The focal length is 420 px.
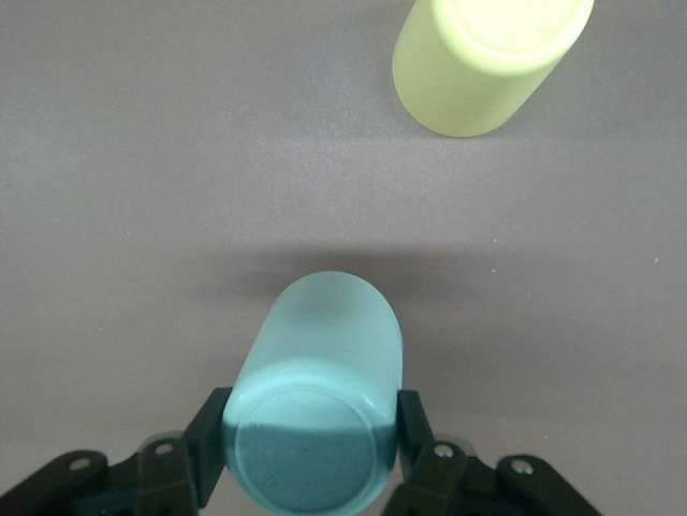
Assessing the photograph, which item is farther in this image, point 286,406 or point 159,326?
point 159,326

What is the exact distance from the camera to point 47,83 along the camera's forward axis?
0.772 feet

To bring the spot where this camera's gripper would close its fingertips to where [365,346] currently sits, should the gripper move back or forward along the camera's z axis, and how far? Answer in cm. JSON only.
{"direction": "back", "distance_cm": 2.0}

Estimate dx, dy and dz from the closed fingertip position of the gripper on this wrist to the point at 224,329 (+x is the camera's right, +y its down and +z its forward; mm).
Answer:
(-62, -18, 84)

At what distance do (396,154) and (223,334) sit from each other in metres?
0.146

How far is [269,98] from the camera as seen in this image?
230mm

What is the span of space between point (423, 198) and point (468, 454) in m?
0.146

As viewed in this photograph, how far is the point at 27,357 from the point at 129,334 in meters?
0.069

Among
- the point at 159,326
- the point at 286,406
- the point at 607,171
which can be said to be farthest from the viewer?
the point at 159,326

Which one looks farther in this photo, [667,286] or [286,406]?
[667,286]

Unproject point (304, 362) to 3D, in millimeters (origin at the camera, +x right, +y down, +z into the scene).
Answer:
(-13, 31, 125)

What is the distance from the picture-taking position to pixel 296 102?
22.9 centimetres

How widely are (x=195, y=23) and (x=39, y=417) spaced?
25.9 centimetres

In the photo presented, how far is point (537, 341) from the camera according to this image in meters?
0.238

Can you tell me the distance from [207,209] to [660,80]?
25.5cm

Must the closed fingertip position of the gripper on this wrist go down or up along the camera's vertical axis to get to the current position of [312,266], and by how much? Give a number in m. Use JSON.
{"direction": "up", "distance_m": 0.056}

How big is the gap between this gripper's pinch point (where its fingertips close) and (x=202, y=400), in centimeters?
12.3

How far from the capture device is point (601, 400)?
0.240m

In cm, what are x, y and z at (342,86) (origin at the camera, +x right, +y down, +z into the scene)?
(-0.2, -9.5, 22.7)

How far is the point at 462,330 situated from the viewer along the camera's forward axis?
0.240 m

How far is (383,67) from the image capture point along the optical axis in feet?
0.737

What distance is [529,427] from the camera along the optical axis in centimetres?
24.5

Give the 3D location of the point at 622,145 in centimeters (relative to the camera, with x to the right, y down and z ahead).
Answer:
(14.9, -6.2, 22.2)

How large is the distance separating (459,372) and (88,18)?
0.291 m

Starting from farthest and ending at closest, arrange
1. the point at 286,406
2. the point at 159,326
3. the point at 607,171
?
the point at 159,326 → the point at 607,171 → the point at 286,406

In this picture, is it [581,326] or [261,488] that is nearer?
[261,488]

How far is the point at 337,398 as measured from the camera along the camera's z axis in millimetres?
122
